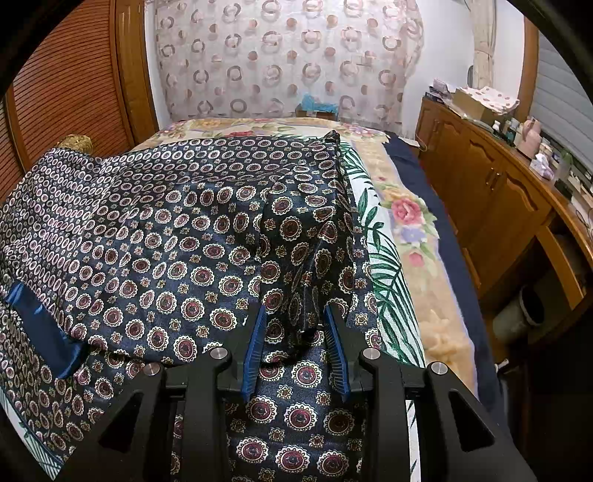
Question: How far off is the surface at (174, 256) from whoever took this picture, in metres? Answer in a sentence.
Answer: In this image, the depth of the surface at (174, 256) is roughly 0.181 m.

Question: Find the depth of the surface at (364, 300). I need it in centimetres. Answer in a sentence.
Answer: The surface at (364, 300) sits 16.1 cm from the camera.

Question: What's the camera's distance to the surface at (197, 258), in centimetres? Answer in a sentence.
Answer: The surface at (197, 258) lies at roughly 18.0 cm from the camera.

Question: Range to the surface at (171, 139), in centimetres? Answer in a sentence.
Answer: The camera is separated from the surface at (171, 139) by 104.8 cm.

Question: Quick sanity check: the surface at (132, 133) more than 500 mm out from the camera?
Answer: yes

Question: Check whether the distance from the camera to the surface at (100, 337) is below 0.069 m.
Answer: no

